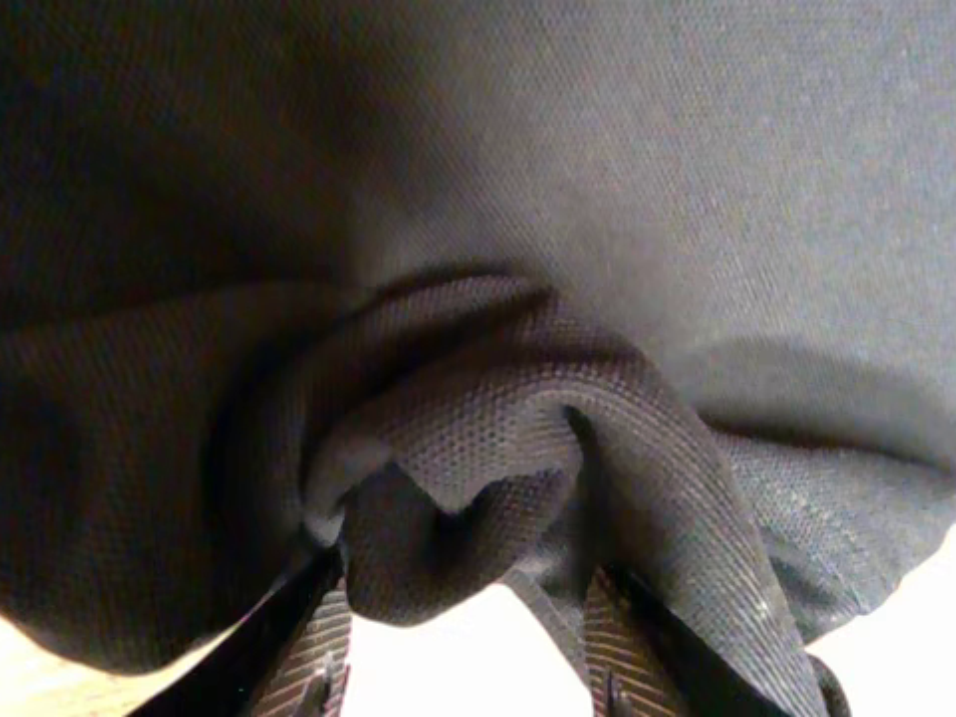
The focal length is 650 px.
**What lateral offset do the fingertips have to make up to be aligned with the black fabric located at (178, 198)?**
4 cm to the left

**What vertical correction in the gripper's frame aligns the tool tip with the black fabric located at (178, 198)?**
5 cm up

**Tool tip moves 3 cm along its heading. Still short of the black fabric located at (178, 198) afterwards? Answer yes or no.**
No

